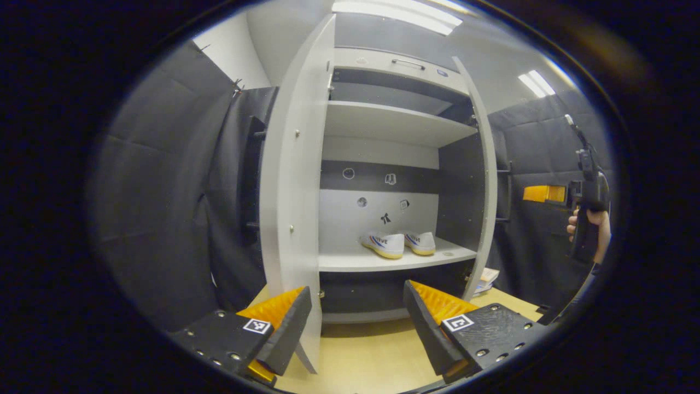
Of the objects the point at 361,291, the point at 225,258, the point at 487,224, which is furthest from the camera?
the point at 225,258

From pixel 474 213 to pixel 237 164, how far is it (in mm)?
1169

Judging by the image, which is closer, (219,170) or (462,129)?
(462,129)

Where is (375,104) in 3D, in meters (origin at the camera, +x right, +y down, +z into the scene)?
(0.074, -0.305, 0.428)

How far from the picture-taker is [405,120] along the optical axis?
483mm

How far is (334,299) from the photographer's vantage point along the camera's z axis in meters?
0.50

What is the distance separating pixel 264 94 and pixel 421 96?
99.7 centimetres

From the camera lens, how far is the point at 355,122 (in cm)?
53.4

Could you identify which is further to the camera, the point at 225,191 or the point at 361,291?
the point at 225,191

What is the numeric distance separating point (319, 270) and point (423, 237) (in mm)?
321

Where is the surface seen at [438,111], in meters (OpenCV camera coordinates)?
(0.393, -0.441, 0.615)

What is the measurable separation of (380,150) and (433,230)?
0.47 meters

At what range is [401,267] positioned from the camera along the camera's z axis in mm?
430

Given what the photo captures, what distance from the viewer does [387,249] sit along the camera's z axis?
1.518 feet

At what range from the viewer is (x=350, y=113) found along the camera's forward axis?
465 mm

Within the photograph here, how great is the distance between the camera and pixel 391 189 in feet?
2.32

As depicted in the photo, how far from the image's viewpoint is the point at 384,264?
1.424 ft
